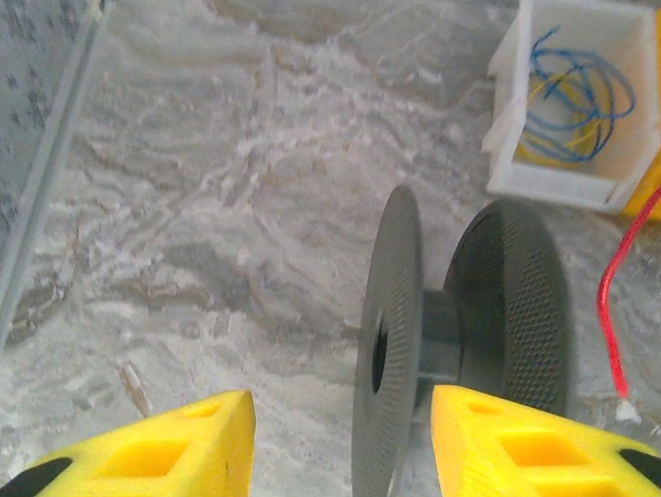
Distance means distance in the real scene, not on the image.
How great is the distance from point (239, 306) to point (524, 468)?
32.7cm

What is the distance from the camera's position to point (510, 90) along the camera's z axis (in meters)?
0.39

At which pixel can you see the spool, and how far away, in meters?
(461, 324), 0.252 meters

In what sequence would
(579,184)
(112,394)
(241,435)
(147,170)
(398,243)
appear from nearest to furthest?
(241,435) < (398,243) < (112,394) < (579,184) < (147,170)

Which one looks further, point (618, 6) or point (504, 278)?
point (618, 6)

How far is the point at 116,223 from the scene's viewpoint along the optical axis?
0.38 metres

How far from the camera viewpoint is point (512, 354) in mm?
221

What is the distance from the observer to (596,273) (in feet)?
1.29

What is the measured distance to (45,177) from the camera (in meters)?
0.40

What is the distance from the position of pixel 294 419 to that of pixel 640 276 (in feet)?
1.11

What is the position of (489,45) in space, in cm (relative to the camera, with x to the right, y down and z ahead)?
(17.0, -21.8, 45.8)

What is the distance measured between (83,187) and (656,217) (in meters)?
0.52

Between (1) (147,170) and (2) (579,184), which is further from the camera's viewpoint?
(1) (147,170)

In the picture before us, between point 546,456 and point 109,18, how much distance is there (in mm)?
535

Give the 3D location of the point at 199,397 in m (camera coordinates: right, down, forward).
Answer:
(-0.106, 0.120, 0.347)

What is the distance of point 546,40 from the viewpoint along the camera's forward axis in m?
0.41

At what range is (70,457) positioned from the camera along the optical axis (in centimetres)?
6.5

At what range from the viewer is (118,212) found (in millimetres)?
387
